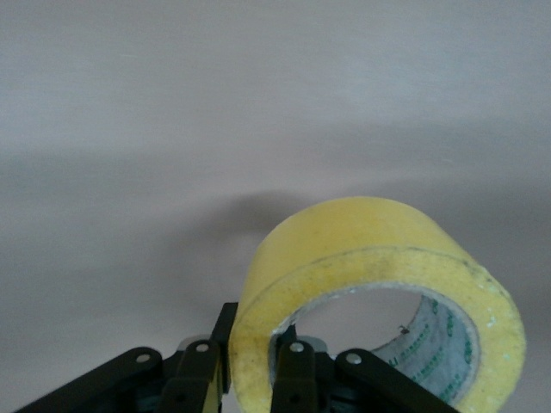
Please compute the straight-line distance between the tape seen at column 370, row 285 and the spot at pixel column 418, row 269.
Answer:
It comes to 17 millimeters.
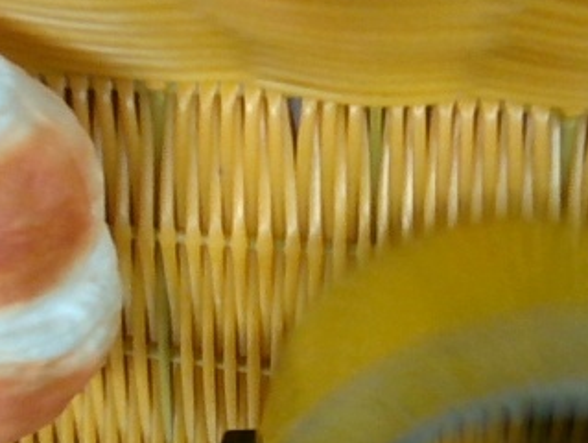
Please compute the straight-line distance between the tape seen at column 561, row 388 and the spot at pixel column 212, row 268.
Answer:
It comes to 82 millimeters.
